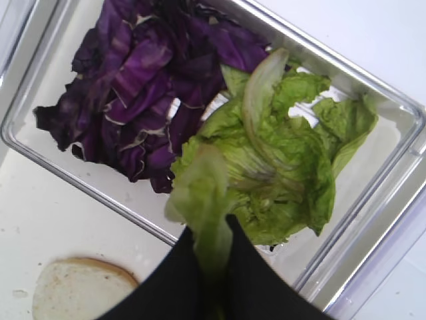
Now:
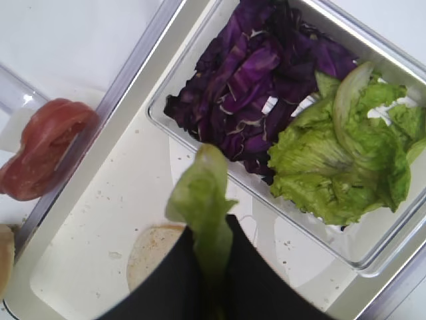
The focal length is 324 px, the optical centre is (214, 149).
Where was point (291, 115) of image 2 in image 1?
[201, 119]
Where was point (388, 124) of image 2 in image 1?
[313, 123]
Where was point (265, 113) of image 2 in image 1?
[169, 119]
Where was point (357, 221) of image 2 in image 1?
[286, 241]
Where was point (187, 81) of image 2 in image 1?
[66, 86]
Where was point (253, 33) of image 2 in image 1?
[140, 18]
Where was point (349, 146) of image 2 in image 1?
[268, 154]
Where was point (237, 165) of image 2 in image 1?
[146, 181]
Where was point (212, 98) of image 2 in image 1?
[95, 106]
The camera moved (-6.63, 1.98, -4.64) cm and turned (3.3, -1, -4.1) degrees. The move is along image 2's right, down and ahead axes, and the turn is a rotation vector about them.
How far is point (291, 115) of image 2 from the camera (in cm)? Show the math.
In image 1: (201, 119)
Lens distortion: small
Corrected for the turn = (201, 119) rotated by (-3.3, 1, 4.1) degrees = (208, 137)
Parallax in x = 208 - 291 = -83 px
Pixels from centre = 208 - 214 = -6 px
Depth = (focal length × move right - pixels from centre × move ahead) / parallax = (324 × (-6.63) - (-6) × (-4.64)) / (-83) = (-2148.12 - 27.84) / (-83) = -2175.96 / (-83) = 26.2 cm
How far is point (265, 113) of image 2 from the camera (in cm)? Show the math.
In image 1: (169, 119)
Lens distortion: small
Corrected for the turn = (169, 119) rotated by (-3.3, 1, 4.1) degrees = (176, 135)
Parallax in x = 176 - 265 = -89 px
Pixels from centre = 176 - 214 = -38 px
Depth = (focal length × move right - pixels from centre × move ahead) / parallax = (324 × (-6.63) - (-38) × (-4.64)) / (-89) = (-2148.12 - 176.32) / (-89) = -2324.44 / (-89) = 26.1 cm
